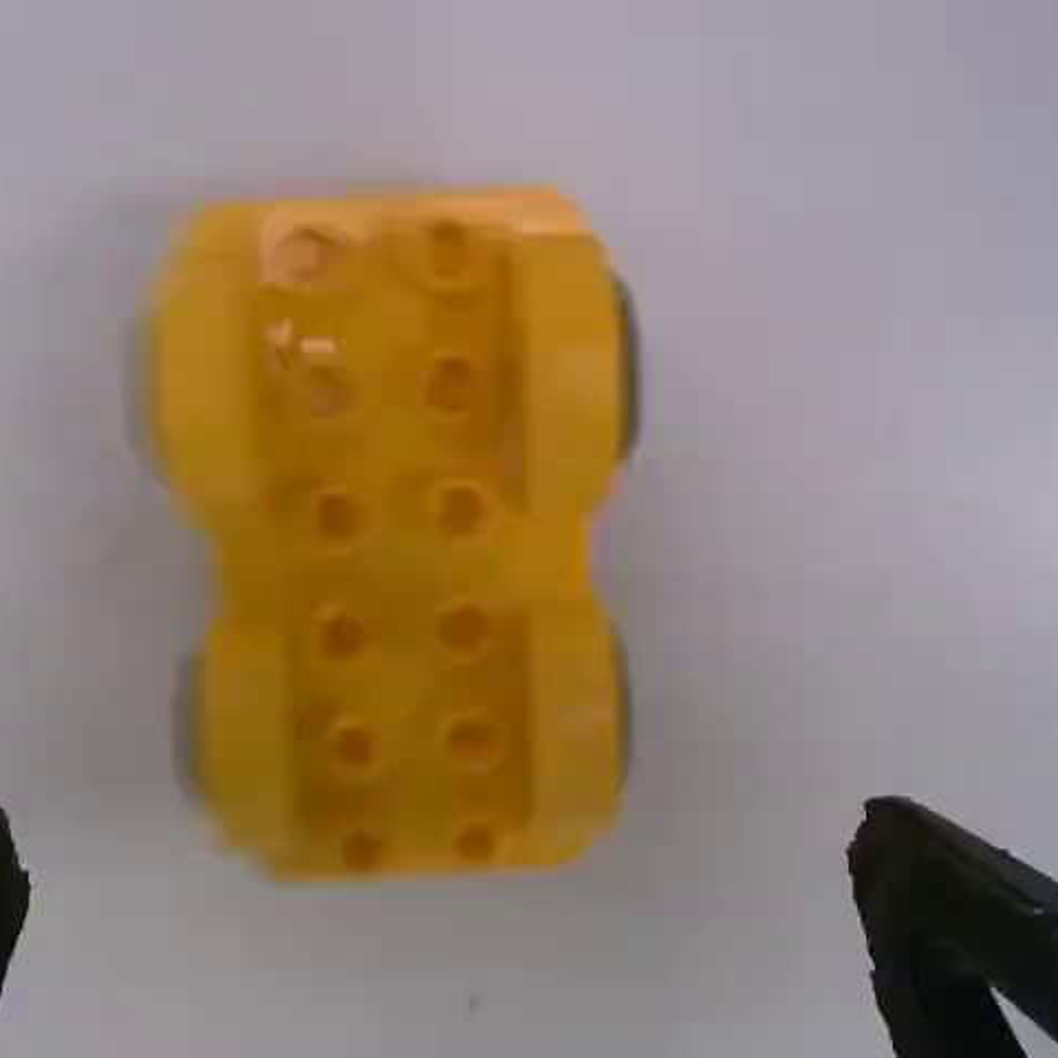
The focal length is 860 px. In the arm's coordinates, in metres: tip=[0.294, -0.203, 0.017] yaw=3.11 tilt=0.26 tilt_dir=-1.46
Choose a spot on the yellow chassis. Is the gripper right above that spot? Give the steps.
Yellow chassis: pixel (397, 554)
Spot straight below the gripper: (446, 750)
Error right in the image ~ -0.006 m
Error up in the image ~ 0.028 m
Image right, in the arm's axes = (cos(yaw), sin(yaw)) = (cos(3.11), sin(3.11)) = (-1.000, 0.032)
Image up, in the arm's axes = (-sin(yaw), cos(yaw)) = (-0.032, -1.000)
Move = error right * image right + error up * image up = -0.006 * (-1.000, 0.032) + 0.028 * (-0.032, -1.000) = (0.005, -0.028) m
Target = tip + move = (0.294, -0.203) + (0.005, -0.028) = (0.299, -0.231) m
Length of the move = sqrt(0.005**2 + (-0.028)**2) = 0.028 m
Lined up (within 0.02 m)? 0.028 >= 0.02, so no
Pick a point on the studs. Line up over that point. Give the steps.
Studs: pixel (461, 629)
Spot straight below the gripper: (446, 750)
Error right in the image ~ 0.002 m
Error up in the image ~ 0.017 m
Image right, in the arm's axes = (cos(yaw), sin(yaw)) = (cos(3.11), sin(3.11)) = (-1.000, 0.032)
Image up, in the arm's axes = (-sin(yaw), cos(yaw)) = (-0.032, -1.000)
Move = error right * image right + error up * image up = 0.002 * (-1.000, 0.032) + 0.017 * (-0.032, -1.000) = (-0.003, -0.017) m
Target = tip + move = (0.294, -0.203) + (-0.003, -0.017) = (0.291, -0.220) m
Length of the move = sqrt((-0.003)**2 + (-0.017)**2) = 0.017 m
Lined up to begin with (within 0.02 m)? 0.017 < 0.02, so yes
